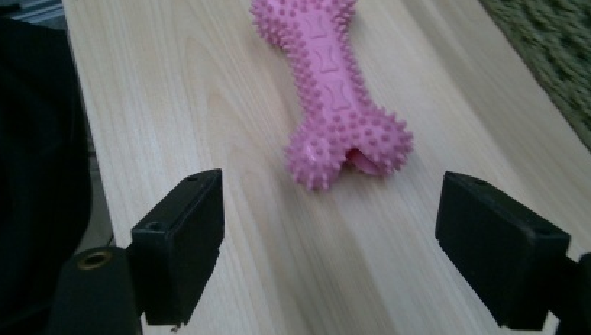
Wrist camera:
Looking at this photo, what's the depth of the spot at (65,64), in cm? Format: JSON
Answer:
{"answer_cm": 26.7}
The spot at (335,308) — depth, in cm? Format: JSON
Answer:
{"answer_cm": 14.2}
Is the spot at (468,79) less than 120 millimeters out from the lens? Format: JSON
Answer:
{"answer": false}
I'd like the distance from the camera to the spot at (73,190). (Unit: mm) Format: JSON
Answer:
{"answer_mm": 231}
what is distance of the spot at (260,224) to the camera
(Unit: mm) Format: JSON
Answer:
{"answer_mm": 155}
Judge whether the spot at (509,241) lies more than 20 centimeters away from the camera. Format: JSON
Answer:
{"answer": false}
